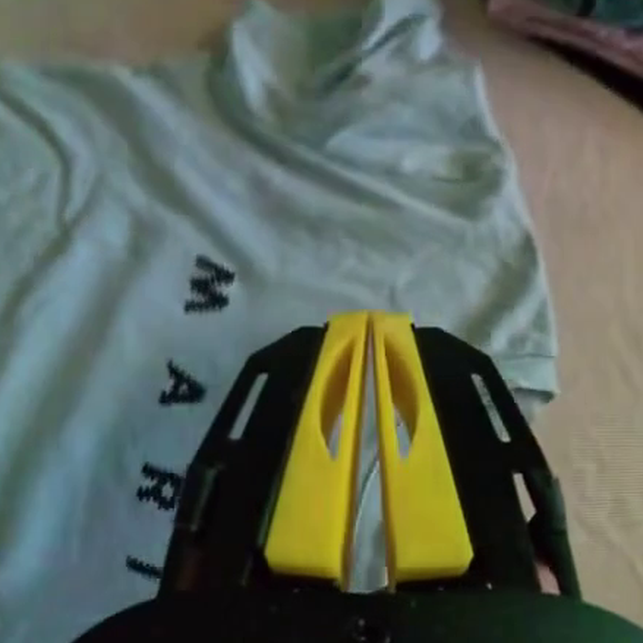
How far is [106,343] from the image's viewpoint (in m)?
0.190

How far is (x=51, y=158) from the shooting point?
209 millimetres

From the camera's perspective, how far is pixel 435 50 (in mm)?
232

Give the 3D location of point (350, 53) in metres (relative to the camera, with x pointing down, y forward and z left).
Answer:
(-0.161, 0.215, -0.014)

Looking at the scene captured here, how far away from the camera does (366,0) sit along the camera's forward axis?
25.2cm

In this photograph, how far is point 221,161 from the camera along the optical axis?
19.9cm

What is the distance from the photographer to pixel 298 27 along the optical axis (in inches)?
9.25

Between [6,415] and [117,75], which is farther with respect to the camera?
[117,75]

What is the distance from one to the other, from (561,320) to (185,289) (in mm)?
196

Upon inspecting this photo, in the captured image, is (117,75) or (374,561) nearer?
(374,561)

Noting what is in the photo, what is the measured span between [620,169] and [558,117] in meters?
0.055

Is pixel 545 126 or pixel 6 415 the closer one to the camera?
pixel 6 415

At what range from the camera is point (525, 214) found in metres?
0.207

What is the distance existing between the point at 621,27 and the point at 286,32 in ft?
0.756

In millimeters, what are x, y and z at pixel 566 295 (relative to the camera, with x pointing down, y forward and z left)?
(-15, 199, -134)

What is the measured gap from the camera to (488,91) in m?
0.228

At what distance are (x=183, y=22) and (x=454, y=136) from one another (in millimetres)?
211

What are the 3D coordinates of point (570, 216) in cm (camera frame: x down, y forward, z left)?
(-6.4, 20.9, -14.7)

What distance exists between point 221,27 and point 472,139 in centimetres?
19.0

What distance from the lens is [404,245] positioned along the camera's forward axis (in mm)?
194

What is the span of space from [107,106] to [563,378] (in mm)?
310
